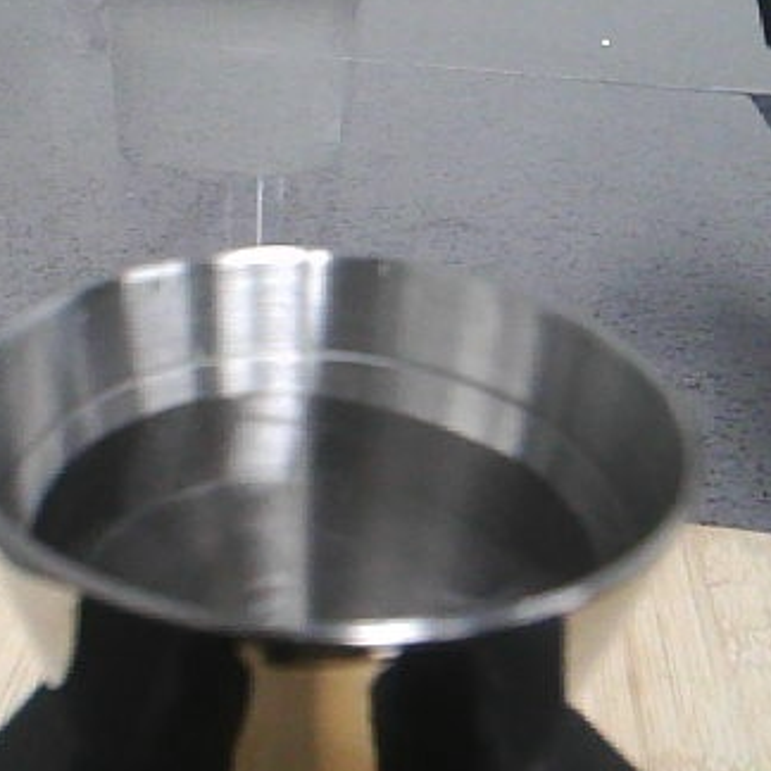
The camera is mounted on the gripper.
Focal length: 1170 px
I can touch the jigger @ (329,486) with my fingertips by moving 3 mm right, 25 mm up and 7 mm back.
